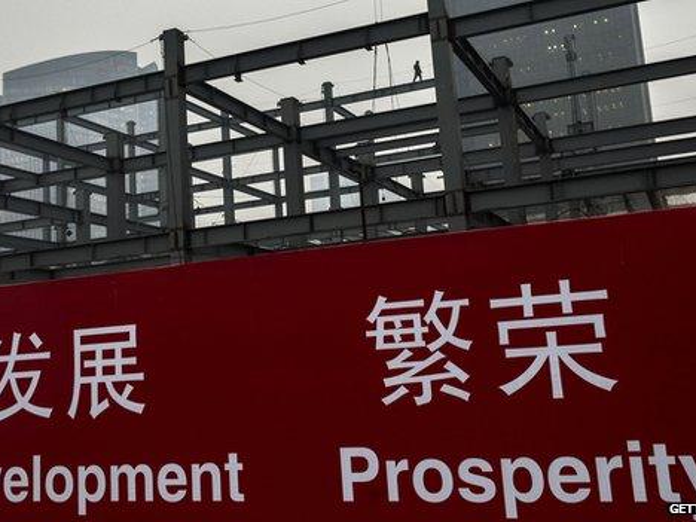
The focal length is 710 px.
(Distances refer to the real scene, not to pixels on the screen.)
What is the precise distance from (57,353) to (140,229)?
101 ft

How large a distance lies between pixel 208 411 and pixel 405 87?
30.1 metres

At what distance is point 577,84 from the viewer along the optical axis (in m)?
22.1

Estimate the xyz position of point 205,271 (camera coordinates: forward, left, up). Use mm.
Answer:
(4229, 851, -62)

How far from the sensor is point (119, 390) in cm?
428

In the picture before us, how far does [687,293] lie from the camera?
335 cm

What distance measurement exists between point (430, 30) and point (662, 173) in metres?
6.41

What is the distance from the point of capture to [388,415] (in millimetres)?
3771

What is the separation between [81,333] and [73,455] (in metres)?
0.75

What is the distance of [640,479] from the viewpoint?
332 centimetres

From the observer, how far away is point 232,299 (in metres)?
4.13

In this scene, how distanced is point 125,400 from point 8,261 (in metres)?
18.2

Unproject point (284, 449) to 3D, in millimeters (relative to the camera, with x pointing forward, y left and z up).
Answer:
(3930, 350, -1045)

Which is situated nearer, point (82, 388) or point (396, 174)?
point (82, 388)

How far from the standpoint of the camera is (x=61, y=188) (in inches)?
1531

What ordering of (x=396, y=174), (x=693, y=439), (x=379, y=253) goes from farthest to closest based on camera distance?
(x=396, y=174) → (x=379, y=253) → (x=693, y=439)

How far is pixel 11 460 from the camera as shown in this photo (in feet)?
14.4

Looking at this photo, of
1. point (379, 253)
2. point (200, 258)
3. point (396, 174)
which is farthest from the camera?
point (396, 174)

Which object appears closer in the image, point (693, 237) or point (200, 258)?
point (693, 237)

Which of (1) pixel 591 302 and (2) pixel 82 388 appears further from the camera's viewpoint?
(2) pixel 82 388

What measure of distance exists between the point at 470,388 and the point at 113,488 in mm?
2194

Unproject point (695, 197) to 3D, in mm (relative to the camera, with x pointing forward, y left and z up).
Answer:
(27612, -13061, 2411)

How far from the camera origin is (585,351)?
11.5ft
